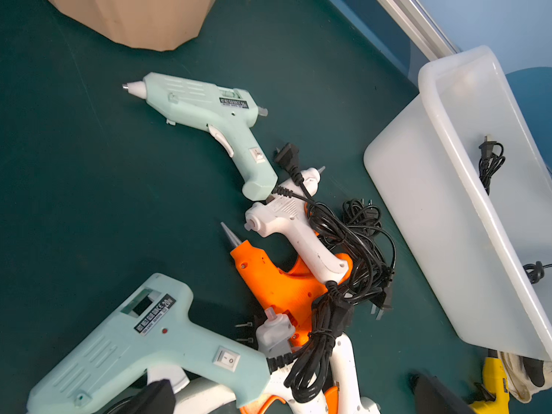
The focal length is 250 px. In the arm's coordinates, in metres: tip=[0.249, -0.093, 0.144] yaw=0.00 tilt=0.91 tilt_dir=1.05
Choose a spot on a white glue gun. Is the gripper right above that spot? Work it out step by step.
White glue gun: pixel (280, 215)
Spot straight below the gripper: (228, 356)
Offset right in the picture: about 0.046 m
Offset up in the picture: about 0.105 m
Picture right, in the arm's axes = (cos(yaw), sin(yaw)) = (cos(0.00), sin(0.00)) = (1.000, 0.000)
Picture up, in the arm's axes = (-sin(yaw), cos(yaw)) = (0.000, 1.000)
Move = offset right * picture right + offset up * picture up = 0.046 * (1.000, 0.000) + 0.105 * (0.000, 1.000) = (0.046, 0.105) m
Target = tip + move = (0.249, -0.093) + (0.046, 0.105) = (0.295, 0.012) m
Distance to move = sqrt(0.046^2 + 0.105^2) = 0.115 m
Lined up (within 0.02 m)? 0.115 >= 0.02, so no
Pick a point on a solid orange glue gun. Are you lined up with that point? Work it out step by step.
Solid orange glue gun: pixel (287, 291)
Spot straight below the gripper: (228, 356)
Offset right in the picture: about 0.057 m
Offset up in the picture: about 0.043 m
Picture right, in the arm's axes = (cos(yaw), sin(yaw)) = (cos(0.00), sin(0.00)) = (1.000, 0.000)
Picture up, in the arm's axes = (-sin(yaw), cos(yaw)) = (0.000, 1.000)
Move = offset right * picture right + offset up * picture up = 0.057 * (1.000, 0.000) + 0.043 * (0.000, 1.000) = (0.057, 0.043) m
Target = tip + move = (0.249, -0.093) + (0.057, 0.043) = (0.306, -0.050) m
Distance to move = sqrt(0.057^2 + 0.043^2) = 0.071 m
Lined up (within 0.02 m)? 0.071 >= 0.02, so no
